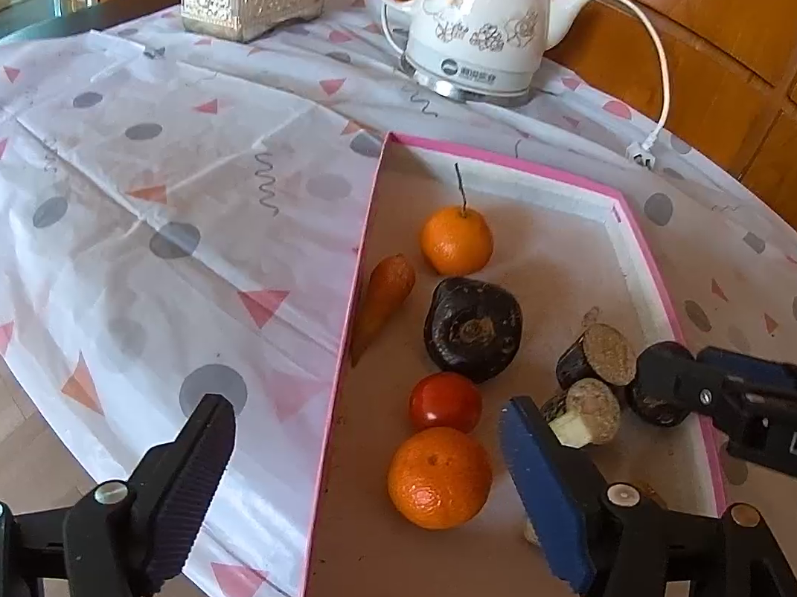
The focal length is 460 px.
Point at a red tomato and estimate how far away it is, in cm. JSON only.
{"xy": [444, 402], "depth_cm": 17.8}
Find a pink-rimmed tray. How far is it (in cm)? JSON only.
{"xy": [351, 311], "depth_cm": 19.6}
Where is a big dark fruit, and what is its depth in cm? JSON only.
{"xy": [474, 328], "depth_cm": 20.3}
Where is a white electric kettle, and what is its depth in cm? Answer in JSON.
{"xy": [478, 21], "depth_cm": 38.1}
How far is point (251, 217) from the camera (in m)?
0.27
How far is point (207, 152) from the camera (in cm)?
31.4
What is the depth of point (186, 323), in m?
0.21
